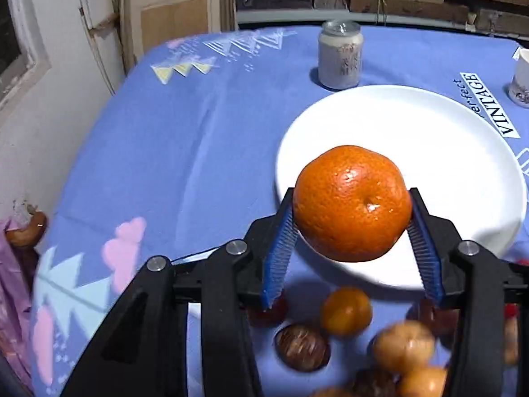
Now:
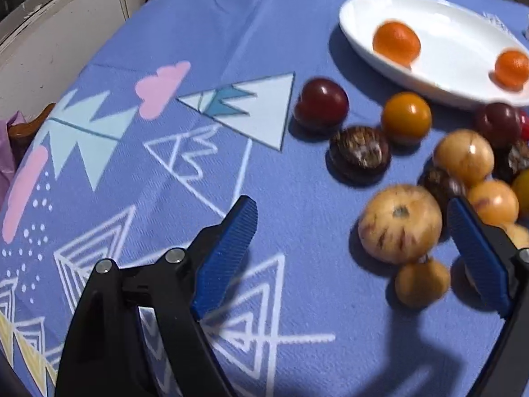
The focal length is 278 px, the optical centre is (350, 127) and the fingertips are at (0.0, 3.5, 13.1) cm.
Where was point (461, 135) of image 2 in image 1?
[400, 332]
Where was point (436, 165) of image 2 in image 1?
[373, 357]
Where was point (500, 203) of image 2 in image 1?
[434, 389]
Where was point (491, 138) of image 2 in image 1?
[436, 325]
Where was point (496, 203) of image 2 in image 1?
[430, 389]
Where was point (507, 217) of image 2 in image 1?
out of view
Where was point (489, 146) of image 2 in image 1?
[430, 336]
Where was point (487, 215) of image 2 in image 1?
out of view
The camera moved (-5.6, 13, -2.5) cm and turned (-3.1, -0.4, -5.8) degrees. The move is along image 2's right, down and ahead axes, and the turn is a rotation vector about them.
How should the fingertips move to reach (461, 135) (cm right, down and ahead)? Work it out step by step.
Same point in image 1: (400, 332)
Lens distortion: too large to triangulate
Depth by eye ~ 17.9 cm
Right of the camera ~ 7.6 cm
Down from the camera ~ 0.6 cm
Offset = (right, down, depth) - fingertips = (7.6, 0.6, 17.9) - (0.0, 3.5, 13.1) = (7.6, -2.9, 4.8) cm
Between the fingers? no
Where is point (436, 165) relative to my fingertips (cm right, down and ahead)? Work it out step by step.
Same point in image 1: (373, 357)
Lens distortion: too large to triangulate
Depth by eye ~ 18.0 cm
Right of the camera ~ 5.8 cm
Down from the camera ~ 2.6 cm
Offset = (right, down, depth) - fingertips = (5.8, 2.6, 18.0) - (0.0, 3.5, 13.1) = (5.8, -0.9, 4.9) cm
Between the fingers? no
